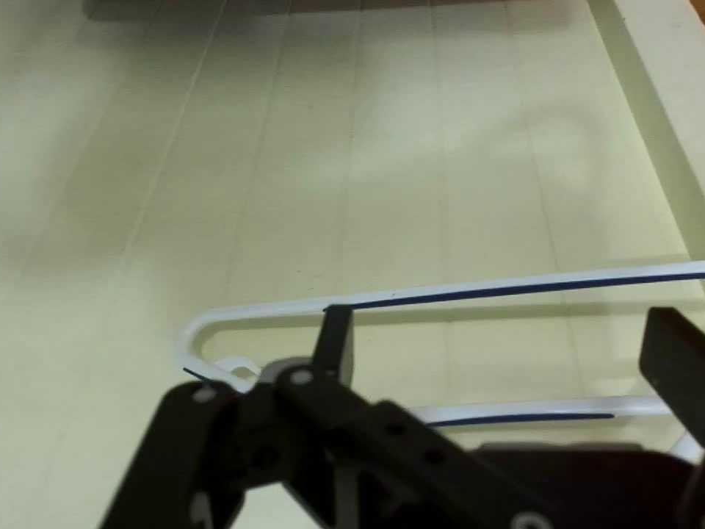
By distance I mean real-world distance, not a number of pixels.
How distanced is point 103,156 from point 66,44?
22.9 centimetres

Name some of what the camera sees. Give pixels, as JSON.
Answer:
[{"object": "hanger", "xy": [521, 284]}]

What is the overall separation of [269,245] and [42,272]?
0.18 m

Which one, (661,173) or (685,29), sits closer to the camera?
(661,173)

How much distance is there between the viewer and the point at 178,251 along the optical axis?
438 millimetres

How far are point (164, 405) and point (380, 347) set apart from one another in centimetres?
26.3

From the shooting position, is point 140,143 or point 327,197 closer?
point 327,197

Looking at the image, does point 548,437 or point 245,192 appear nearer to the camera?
point 548,437

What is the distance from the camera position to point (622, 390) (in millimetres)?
323

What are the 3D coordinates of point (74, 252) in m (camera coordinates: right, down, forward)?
(-0.222, -0.010, 0.451)

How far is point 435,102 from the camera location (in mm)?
517

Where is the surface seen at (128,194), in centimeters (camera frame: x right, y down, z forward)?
(-19.3, -6.1, 48.5)

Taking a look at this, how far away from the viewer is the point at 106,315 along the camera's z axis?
408mm

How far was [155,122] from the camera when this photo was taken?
54.6 cm

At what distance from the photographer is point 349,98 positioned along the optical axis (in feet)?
1.76

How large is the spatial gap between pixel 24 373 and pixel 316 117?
1.043 ft

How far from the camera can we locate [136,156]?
0.52 m

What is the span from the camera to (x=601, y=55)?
533 millimetres
